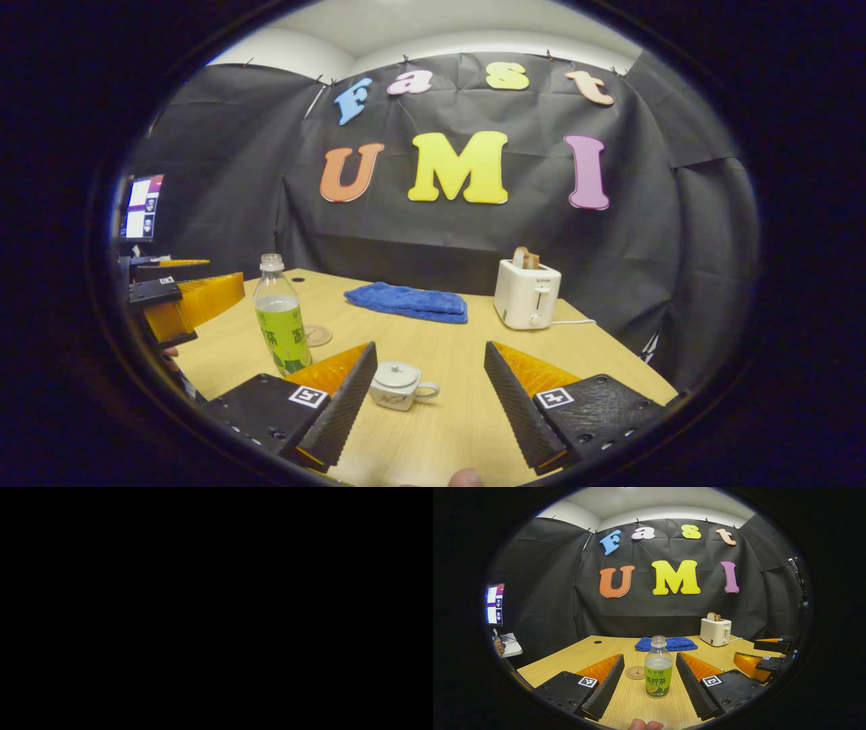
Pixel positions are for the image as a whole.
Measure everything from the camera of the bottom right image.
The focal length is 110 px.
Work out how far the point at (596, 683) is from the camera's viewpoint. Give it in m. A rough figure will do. It's roughly 0.06 m from the lens.
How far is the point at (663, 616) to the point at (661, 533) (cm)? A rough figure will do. ~85 cm
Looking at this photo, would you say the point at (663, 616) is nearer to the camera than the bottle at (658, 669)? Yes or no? No.
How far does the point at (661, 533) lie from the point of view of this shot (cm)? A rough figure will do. About 75 cm.
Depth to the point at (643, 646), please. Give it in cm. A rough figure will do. That's 51 cm.
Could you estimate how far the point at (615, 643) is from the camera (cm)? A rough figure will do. About 60 cm.
